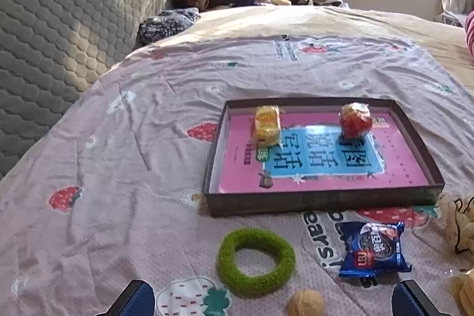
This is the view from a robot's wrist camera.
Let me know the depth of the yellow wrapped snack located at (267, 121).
Approximately 17.7 inches.

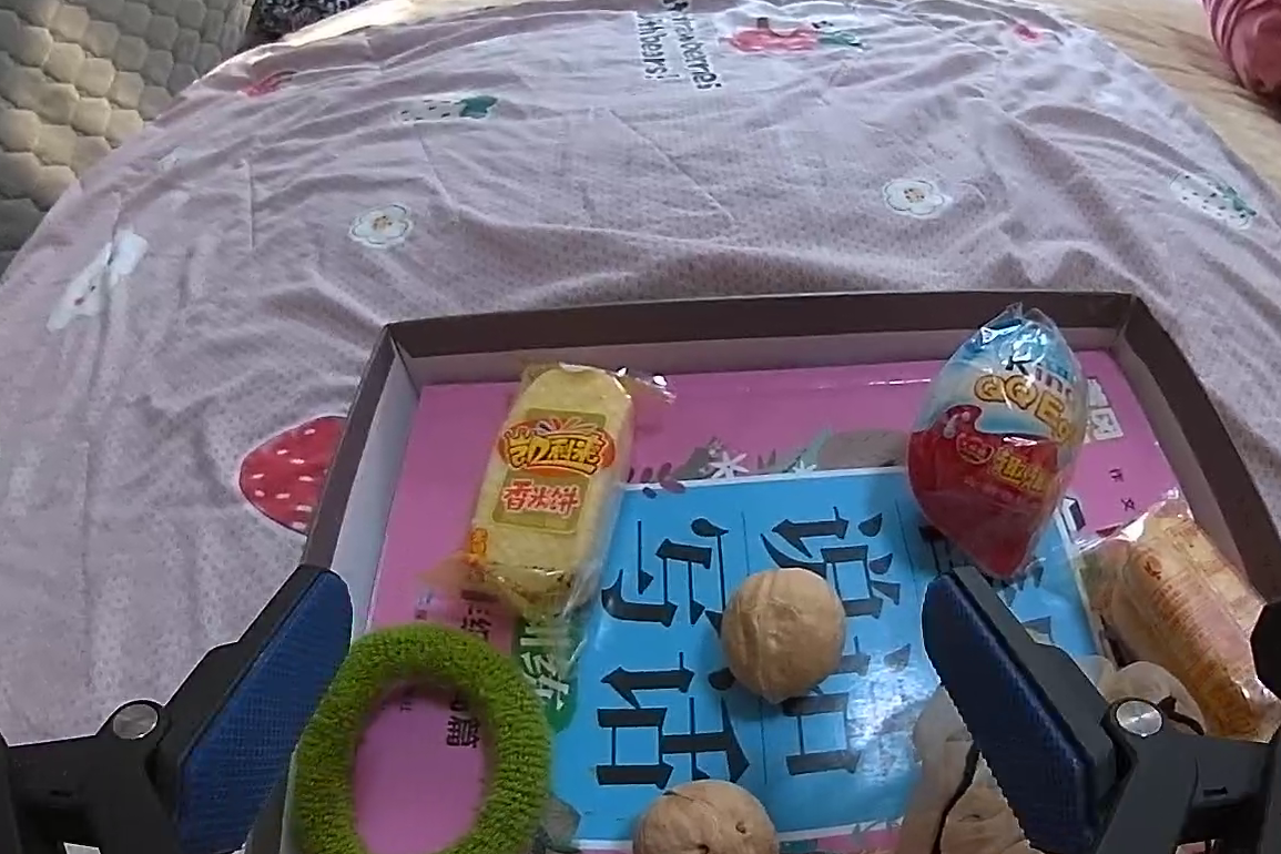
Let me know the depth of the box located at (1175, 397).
Approximately 8.1 inches.

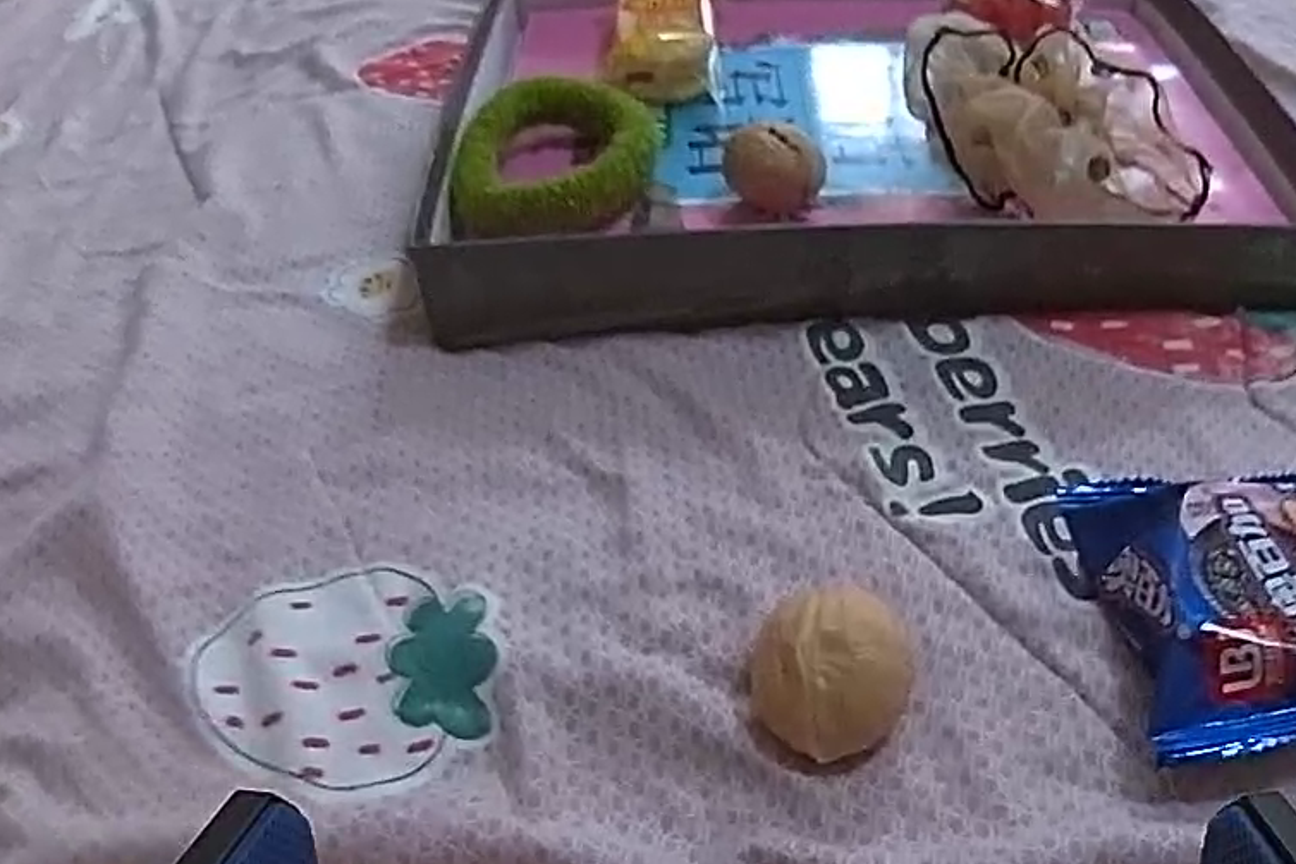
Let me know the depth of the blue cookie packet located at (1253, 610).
Approximately 8.0 inches.

